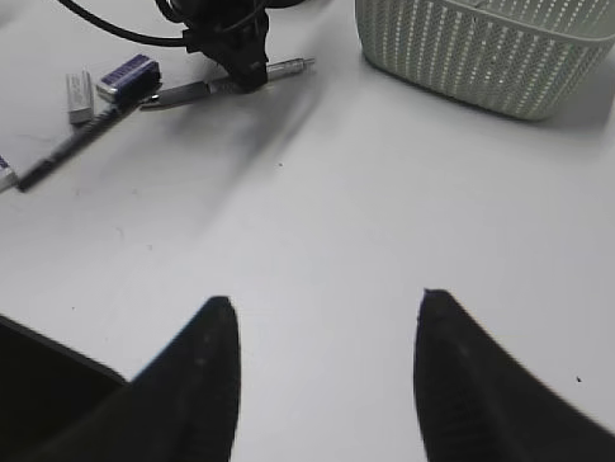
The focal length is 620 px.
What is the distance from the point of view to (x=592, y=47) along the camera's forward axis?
1.334 ft

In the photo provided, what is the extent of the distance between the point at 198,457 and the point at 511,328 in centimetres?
31.5

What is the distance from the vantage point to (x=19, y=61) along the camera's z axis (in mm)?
498

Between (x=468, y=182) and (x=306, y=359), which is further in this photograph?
(x=468, y=182)

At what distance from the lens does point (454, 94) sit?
18.99 inches

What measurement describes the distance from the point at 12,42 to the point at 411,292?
0.38 meters

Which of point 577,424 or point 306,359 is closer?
point 577,424

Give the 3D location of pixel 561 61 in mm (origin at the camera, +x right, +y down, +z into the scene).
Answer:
(174, -116, 419)

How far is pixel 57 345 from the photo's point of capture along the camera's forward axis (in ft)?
1.19

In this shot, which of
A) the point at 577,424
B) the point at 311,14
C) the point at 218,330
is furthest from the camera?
the point at 311,14

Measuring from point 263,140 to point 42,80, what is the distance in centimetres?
17.9

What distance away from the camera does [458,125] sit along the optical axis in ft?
1.56

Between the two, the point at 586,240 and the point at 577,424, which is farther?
the point at 586,240

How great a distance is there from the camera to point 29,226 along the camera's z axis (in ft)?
1.33

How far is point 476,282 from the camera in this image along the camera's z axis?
389mm

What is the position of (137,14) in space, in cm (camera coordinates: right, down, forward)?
(-14.6, -18.6, 54.2)

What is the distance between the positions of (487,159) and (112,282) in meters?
0.27

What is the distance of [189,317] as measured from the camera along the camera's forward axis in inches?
14.56

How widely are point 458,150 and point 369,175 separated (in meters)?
0.07

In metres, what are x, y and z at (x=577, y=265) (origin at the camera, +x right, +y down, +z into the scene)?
(0.175, 0.023, 0.399)

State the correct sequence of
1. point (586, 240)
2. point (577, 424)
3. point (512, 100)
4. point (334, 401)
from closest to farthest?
point (577, 424) < point (334, 401) < point (586, 240) < point (512, 100)

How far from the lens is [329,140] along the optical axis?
18.11 inches

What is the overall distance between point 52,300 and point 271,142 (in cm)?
18.0
